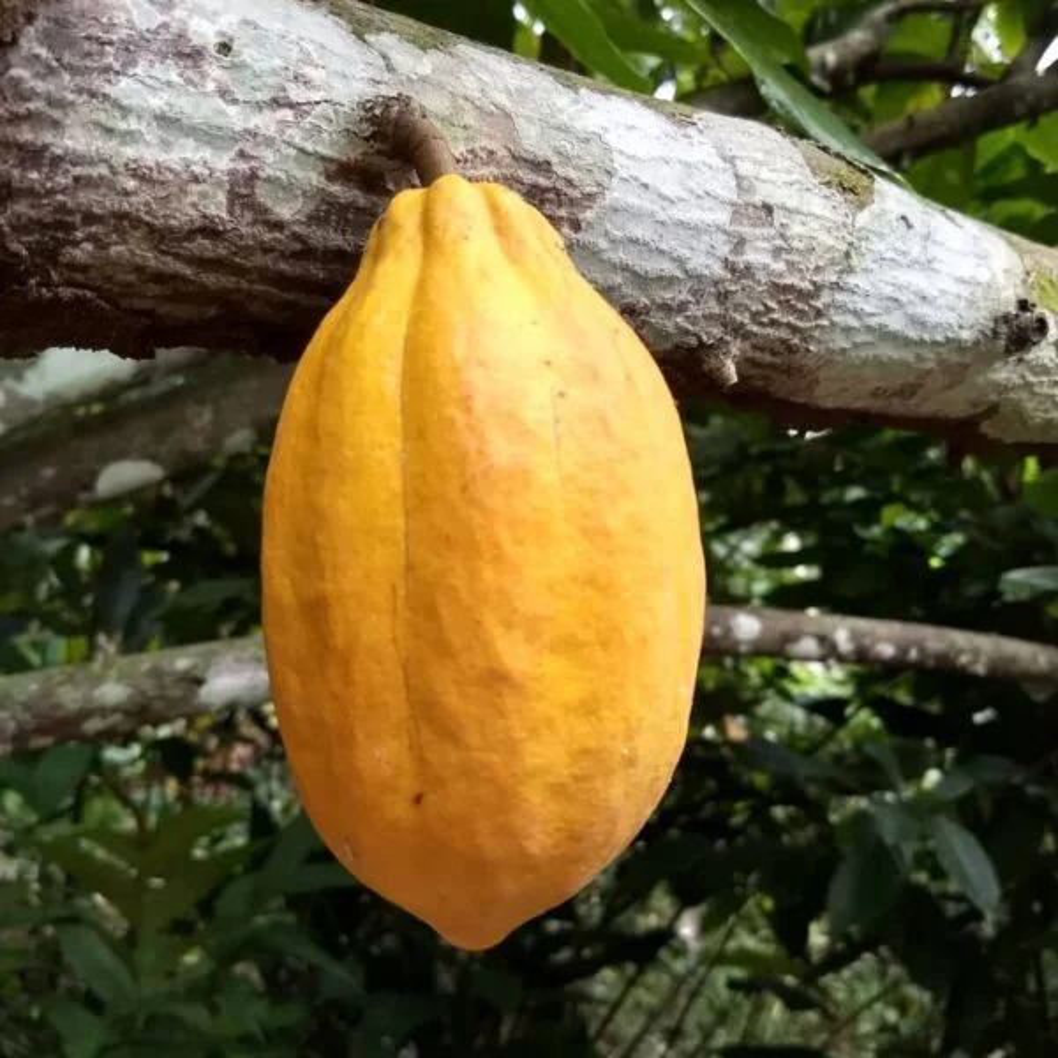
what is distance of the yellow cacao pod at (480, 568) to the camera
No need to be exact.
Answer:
17 inches
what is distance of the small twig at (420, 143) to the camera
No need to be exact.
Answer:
19 inches
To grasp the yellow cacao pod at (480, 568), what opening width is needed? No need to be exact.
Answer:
4 inches
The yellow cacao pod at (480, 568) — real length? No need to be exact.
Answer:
6 inches
